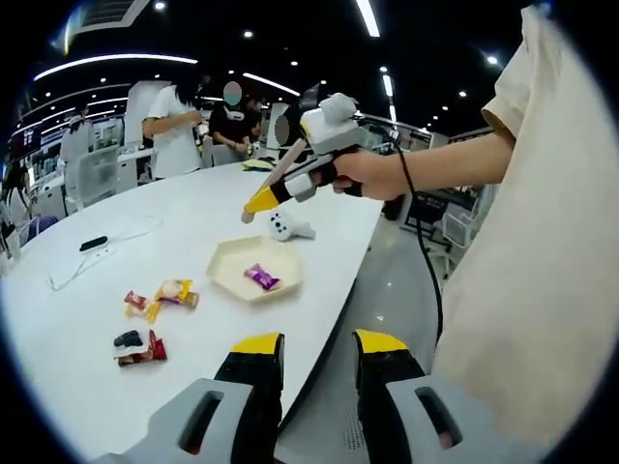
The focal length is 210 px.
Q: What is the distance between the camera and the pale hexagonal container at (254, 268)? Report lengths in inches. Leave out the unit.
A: 16.4
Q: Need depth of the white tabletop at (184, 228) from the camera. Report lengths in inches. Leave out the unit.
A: 20.9
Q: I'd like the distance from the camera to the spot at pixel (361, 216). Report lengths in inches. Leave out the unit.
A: 33.7
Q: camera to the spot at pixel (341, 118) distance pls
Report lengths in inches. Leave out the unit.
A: 8.8
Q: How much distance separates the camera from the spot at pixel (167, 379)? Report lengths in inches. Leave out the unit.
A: 7.1
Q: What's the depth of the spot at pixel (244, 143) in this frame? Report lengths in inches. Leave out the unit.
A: 59.7
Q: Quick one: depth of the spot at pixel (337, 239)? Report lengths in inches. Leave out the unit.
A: 25.1
